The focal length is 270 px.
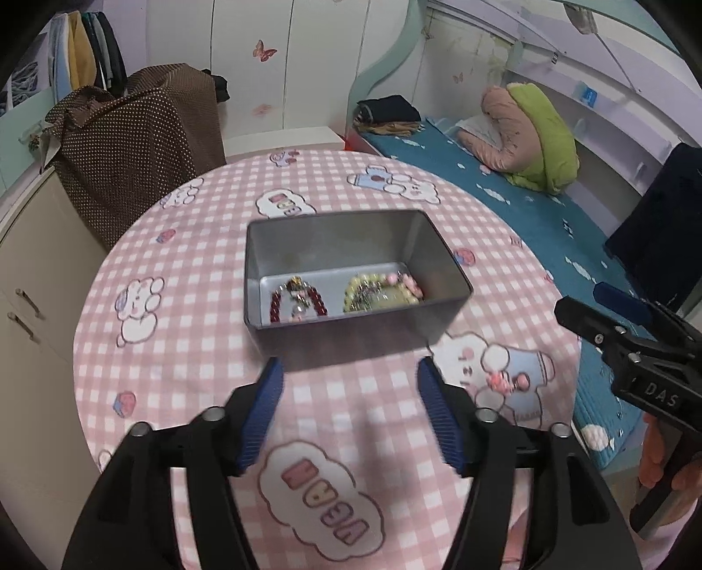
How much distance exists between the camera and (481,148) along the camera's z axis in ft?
3.980

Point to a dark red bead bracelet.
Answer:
(297,301)

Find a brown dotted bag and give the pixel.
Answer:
(132, 148)

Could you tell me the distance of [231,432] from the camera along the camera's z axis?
0.070m

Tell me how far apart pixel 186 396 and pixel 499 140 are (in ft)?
5.272

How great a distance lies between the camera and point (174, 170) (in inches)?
23.97

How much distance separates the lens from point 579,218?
1.088m

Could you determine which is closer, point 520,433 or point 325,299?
point 520,433

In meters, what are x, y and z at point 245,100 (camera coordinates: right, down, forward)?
(-0.576, -1.041, 1.100)

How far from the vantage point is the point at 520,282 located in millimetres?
279

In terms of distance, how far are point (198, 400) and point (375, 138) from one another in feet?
4.589

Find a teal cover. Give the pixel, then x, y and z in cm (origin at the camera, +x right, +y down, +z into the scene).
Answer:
(526, 211), at (77.4, -36.7, 99.0)

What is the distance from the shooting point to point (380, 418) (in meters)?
0.178

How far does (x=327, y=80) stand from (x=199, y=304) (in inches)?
60.19

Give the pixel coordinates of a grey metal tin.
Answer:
(352,333)

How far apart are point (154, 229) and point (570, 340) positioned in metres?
0.523

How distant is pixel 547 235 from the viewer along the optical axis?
0.896 metres

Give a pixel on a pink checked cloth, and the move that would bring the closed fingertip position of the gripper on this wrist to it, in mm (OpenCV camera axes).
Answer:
(184, 360), offset (-135, 19, 54)

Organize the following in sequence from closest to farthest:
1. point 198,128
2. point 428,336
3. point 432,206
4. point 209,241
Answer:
point 428,336
point 209,241
point 432,206
point 198,128

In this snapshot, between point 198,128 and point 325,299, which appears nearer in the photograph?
point 325,299

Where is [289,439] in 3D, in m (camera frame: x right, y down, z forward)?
(-0.043, 0.098, 0.162)

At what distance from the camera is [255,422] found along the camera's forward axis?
0.081 meters
